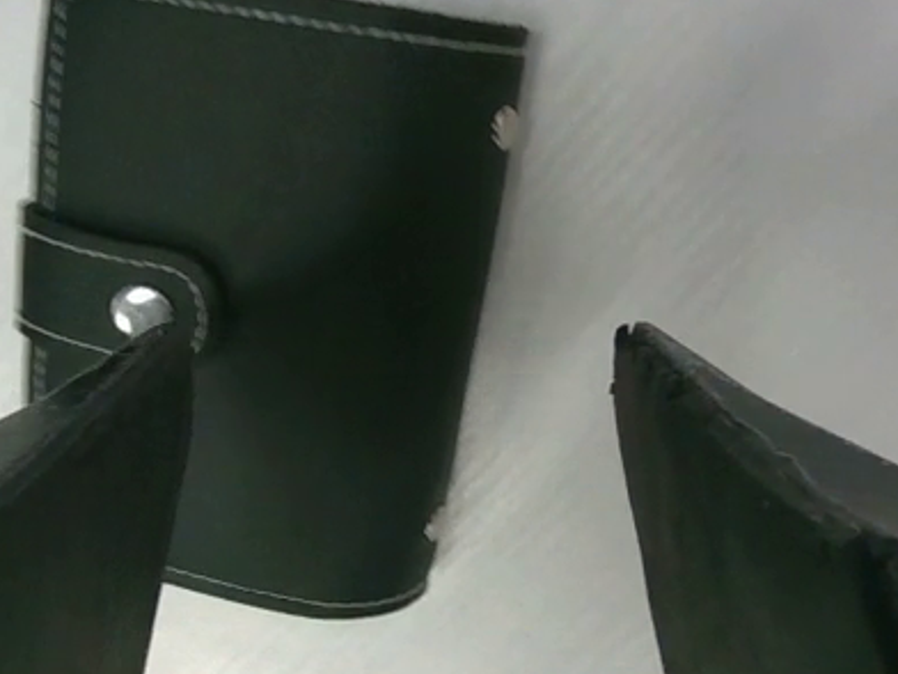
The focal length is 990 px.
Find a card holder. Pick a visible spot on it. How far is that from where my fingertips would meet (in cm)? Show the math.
Where the fingertips would meet: pixel (399, 342), depth ≈ 15.0 cm
Card holder: pixel (276, 124), depth ≈ 15.4 cm
Ahead = object depth − fingertip depth = 15.4 − 15.0 = 0.4 cm
Right of the fingertips ≈ -1.9 cm
Down from the fingertips ≈ -3.3 cm
Distance = √(ahead² + right² + down²) = √(0.4² + (-1.9)² + (-3.3)²) = 3.8 cm
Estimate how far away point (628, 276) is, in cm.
17.2
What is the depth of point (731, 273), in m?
0.170
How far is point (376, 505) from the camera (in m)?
0.169
